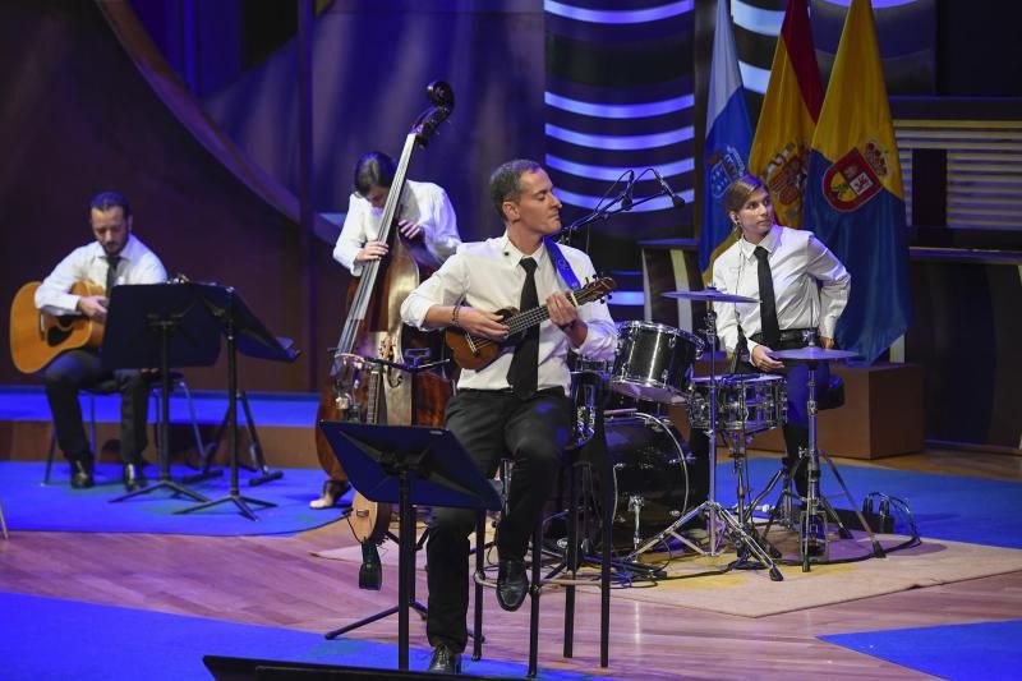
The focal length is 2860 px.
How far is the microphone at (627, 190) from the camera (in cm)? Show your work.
Edges: (630, 170), (625, 211)
Real size parallel to the image plane ≈ 14.9 cm
Apparent size = √((630 − 625)² + (211 − 170)²) = 41 px
Distance from the camera = focal length × real size / apparent size = 2860 × 14.9 / 41 = 1039.4 cm
